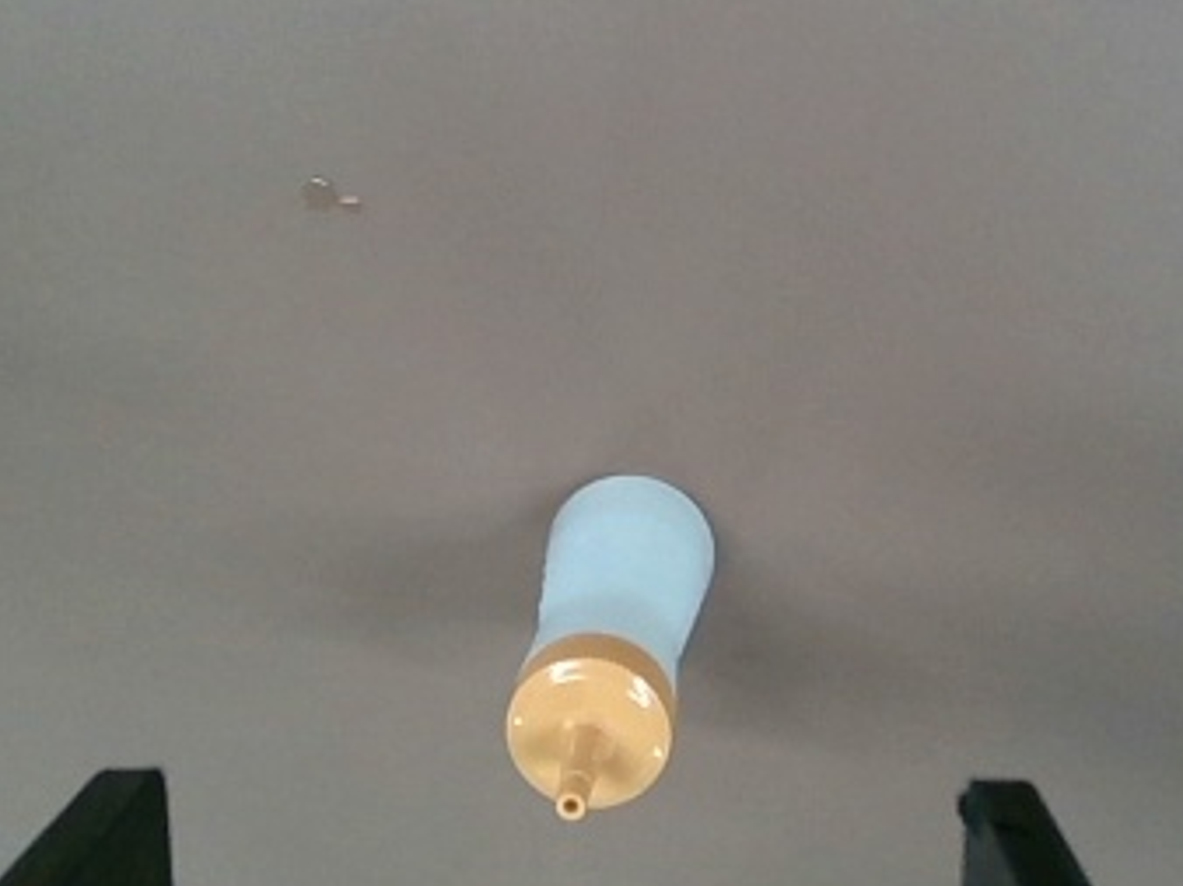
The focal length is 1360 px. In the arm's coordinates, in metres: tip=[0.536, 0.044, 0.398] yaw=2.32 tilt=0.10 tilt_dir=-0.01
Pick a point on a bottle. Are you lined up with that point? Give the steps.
Bottle: pixel (607, 656)
Spot straight below the gripper: (698, 275)
Gap right in the picture ≈ -0.025 m
Gap up in the picture ≈ -0.099 m
Picture right, in the arm's axes = (cos(yaw), sin(yaw)) = (cos(2.32), sin(2.32)) = (-0.681, 0.732)
Picture up, in the arm's axes = (-sin(yaw), cos(yaw)) = (-0.732, -0.681)
Move = gap right · picture right + gap up · picture up = -0.025 · (-0.681, 0.732) + (-0.099) · (-0.732, -0.681) = (0.089, 0.049) m
New position = tip + move = (0.536, 0.044) + (0.089, 0.049) = (0.625, 0.093) m
Length of the move = √(0.089² + 0.049²) = 0.102 m
Lined up (within 0.02 m)? 0.102 ≥ 0.02, so no
